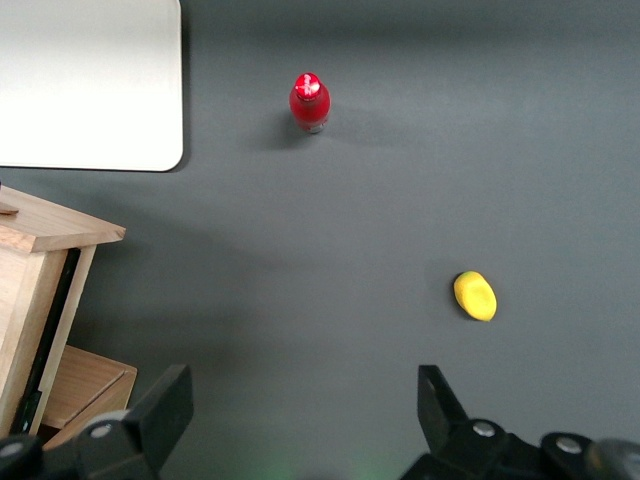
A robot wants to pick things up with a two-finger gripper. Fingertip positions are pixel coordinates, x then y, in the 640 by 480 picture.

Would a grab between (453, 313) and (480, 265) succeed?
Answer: Yes

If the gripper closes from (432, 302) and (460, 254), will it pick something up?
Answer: No

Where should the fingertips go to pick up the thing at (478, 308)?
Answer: [[452, 306], [489, 281]]

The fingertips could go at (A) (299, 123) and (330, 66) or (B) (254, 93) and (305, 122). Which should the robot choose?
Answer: A

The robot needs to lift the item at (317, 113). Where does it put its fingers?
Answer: [[280, 82], [330, 112]]

